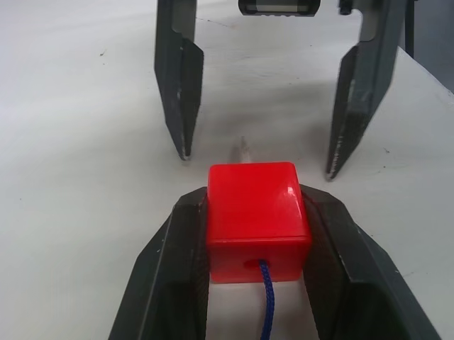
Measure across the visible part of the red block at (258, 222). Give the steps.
Real size: about 3.8 cm
Edges: (258, 163), (258, 282)
Size in pixels = 282 - 163 = 119 px
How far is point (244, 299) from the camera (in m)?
0.088
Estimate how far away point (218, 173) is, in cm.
9.1
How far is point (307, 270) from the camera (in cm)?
8.0
